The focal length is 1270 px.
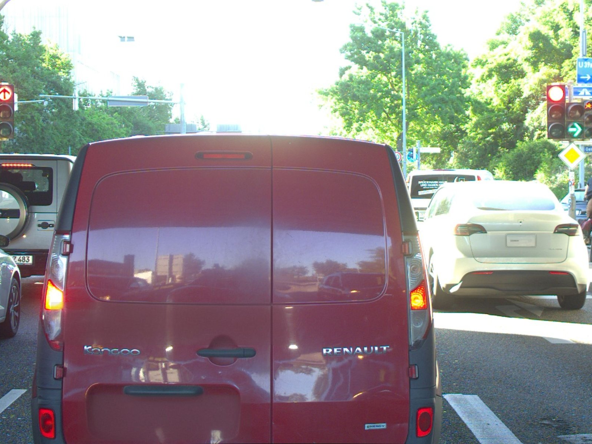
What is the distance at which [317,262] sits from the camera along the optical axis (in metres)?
5.10

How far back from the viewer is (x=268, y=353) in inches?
201

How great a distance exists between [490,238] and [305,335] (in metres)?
10.2

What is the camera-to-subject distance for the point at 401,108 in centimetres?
7377

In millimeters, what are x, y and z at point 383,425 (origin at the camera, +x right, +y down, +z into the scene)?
(351, 815, 5121)

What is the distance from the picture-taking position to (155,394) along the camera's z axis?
5.07 meters

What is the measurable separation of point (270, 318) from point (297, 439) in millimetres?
491

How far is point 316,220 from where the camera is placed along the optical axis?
5.14m

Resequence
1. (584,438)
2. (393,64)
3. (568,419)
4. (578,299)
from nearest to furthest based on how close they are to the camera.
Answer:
(584,438) < (568,419) < (578,299) < (393,64)

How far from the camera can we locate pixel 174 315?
201 inches

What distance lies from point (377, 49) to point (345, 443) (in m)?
68.6

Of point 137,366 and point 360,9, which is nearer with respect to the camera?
point 137,366

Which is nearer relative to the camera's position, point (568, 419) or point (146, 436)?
point (146, 436)

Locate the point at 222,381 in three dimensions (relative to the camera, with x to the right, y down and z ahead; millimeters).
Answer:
(-295, 632, 5067)

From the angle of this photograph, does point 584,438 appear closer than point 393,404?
No

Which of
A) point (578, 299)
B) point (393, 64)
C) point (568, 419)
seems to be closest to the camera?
point (568, 419)

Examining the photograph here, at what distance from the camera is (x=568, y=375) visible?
10.6 metres

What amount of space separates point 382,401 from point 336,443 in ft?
0.82

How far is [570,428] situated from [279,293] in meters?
3.88

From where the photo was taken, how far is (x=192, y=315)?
5.04 metres

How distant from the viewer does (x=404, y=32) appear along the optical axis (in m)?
73.8

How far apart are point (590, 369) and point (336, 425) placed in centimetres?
633

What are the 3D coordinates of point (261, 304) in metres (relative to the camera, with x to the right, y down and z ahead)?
(-0.14, 0.33, 5.07)
